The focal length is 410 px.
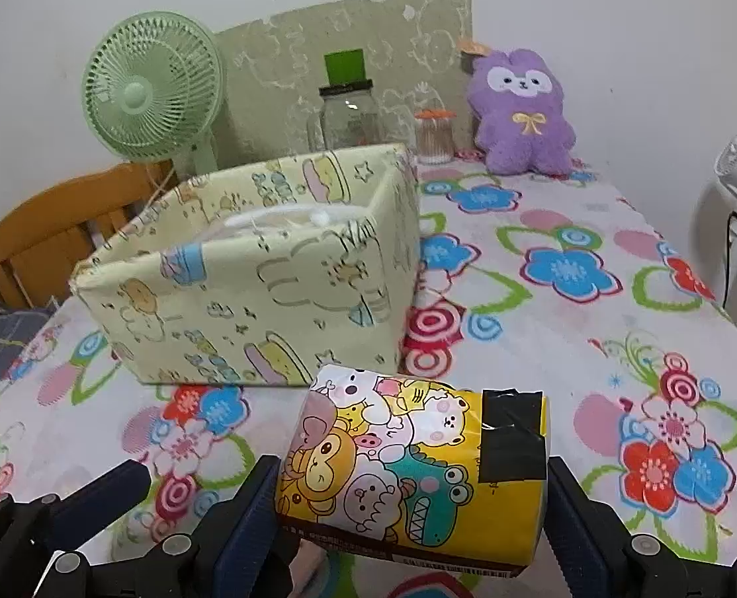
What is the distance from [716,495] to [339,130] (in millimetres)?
529

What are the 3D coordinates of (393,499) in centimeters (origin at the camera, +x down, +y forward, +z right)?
(4.9, 9.1, 0.6)

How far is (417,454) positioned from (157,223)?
0.27m

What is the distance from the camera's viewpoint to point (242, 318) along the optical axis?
0.20 m

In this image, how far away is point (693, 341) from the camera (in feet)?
0.66

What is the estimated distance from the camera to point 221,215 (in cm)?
33.0

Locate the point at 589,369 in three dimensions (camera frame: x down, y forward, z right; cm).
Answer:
(3.7, 20.1, 12.3)

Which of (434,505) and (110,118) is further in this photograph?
(110,118)

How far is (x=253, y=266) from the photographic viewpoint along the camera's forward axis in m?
0.18

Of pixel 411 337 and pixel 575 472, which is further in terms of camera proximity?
pixel 411 337

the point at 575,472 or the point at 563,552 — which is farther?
the point at 575,472

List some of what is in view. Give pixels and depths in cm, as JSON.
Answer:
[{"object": "purple plush rabbit", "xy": [524, 115], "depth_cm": 46.1}, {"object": "orange lid", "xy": [435, 113], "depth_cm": 51.2}]

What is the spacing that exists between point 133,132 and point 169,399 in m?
0.39

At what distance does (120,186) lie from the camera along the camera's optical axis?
26.78 inches

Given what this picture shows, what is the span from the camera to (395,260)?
0.679 feet

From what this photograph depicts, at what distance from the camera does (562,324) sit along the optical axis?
23.6cm

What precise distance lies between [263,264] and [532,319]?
0.17m

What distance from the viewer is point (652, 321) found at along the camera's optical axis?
224mm
